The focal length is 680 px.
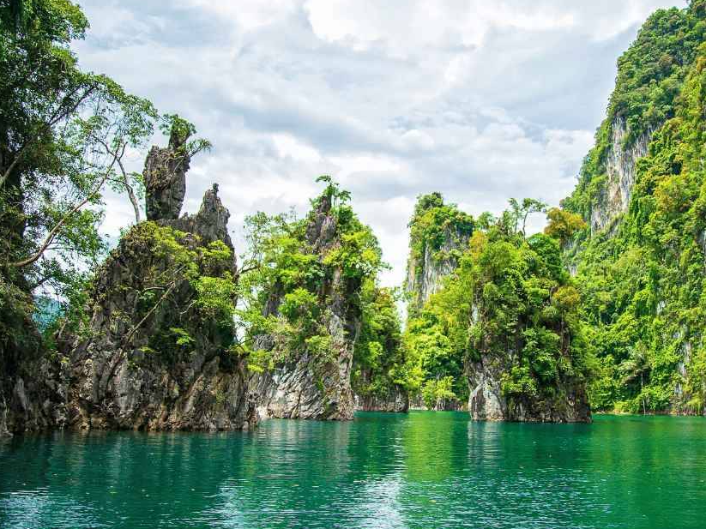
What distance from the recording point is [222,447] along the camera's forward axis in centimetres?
2762

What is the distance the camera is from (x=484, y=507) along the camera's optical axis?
15.5 meters

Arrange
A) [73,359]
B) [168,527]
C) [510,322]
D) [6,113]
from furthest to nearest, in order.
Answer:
[510,322] → [73,359] → [6,113] → [168,527]

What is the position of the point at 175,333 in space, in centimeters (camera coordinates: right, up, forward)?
(-903, -348, 3563)

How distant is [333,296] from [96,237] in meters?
29.4

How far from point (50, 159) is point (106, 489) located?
55.5 feet

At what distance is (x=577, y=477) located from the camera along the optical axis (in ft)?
66.8

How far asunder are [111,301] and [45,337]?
11.9 ft

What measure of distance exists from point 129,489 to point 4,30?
14030 mm

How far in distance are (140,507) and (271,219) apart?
40846mm

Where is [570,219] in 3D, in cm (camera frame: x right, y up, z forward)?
(1908, 400, 5918)

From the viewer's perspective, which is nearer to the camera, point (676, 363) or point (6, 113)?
point (6, 113)

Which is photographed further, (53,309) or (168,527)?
(53,309)

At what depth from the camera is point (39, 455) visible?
22.4 metres

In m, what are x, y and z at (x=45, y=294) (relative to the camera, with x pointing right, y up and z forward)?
(-12.58, -1.21, 28.81)

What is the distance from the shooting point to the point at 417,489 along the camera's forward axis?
18.0 metres

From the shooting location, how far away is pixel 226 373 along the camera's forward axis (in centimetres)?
3860

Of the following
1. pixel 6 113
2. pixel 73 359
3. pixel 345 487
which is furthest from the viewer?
pixel 73 359

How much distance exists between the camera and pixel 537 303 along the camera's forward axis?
172ft

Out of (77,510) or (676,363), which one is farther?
(676,363)

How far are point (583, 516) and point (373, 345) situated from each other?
5252cm

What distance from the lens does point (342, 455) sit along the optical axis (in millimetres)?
26326

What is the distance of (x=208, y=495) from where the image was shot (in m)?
16.1
